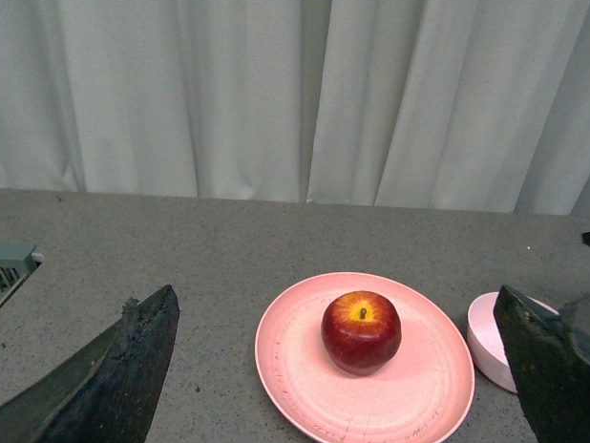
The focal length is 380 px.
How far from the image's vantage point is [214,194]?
721mm

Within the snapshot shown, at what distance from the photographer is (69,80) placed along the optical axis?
600 mm

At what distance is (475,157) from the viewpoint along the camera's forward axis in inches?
25.96

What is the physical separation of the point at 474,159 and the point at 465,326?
1.054 ft

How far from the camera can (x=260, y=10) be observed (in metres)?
0.538

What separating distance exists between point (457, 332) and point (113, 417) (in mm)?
416

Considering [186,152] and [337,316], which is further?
[186,152]

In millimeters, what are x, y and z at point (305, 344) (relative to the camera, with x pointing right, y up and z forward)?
(12, -137, 422)

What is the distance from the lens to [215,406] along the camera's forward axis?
14.33 inches

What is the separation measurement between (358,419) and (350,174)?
431 mm

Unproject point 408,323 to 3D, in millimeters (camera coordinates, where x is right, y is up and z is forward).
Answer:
(135, -122, 452)

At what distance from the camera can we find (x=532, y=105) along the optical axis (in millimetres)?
609

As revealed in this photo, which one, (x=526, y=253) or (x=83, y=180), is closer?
(x=526, y=253)

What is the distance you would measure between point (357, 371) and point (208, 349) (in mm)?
165

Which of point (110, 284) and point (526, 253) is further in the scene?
point (526, 253)

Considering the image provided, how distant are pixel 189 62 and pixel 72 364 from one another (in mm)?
602

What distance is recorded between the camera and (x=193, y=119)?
0.644m

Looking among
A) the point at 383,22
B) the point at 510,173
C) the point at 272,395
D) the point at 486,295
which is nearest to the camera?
the point at 272,395

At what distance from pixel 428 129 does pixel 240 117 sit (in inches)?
12.26

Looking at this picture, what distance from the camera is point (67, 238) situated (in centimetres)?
58.9

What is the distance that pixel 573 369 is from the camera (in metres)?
0.072

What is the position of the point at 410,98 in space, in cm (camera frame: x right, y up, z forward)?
(18.1, 19.1, 59.5)

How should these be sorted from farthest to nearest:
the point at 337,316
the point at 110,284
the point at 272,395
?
the point at 110,284 > the point at 337,316 > the point at 272,395
